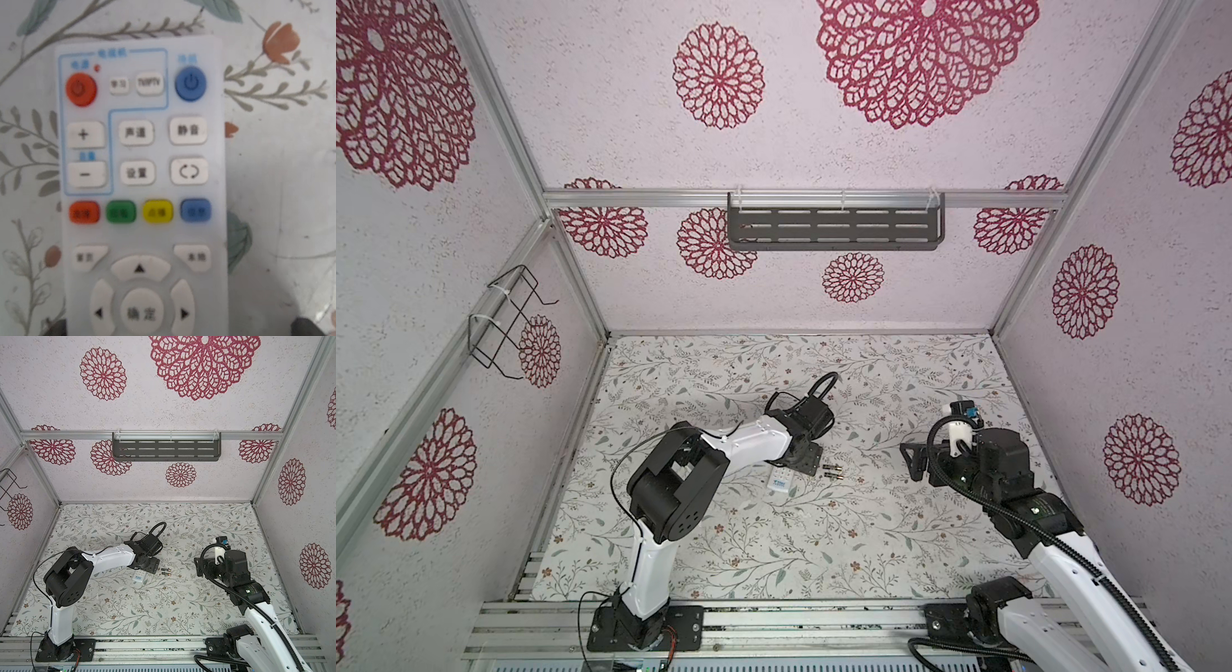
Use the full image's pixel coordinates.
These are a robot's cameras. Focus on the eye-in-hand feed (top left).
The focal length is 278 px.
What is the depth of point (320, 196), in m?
0.09
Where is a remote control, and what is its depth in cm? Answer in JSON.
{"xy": [142, 231], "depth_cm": 7.7}
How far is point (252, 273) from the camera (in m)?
0.10
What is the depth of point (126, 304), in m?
0.08
